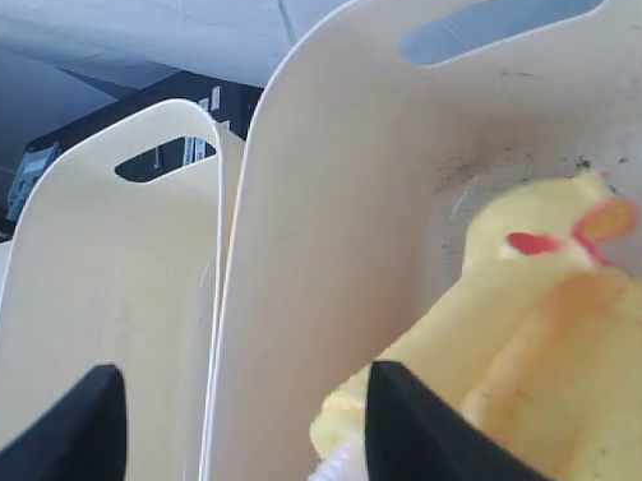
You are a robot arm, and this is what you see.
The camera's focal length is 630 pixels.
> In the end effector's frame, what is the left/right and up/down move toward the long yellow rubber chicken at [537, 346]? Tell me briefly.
You'd move 0.101m to the right and 0.037m down.
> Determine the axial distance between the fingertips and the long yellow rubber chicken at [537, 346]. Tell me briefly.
I'd say 0.086m.
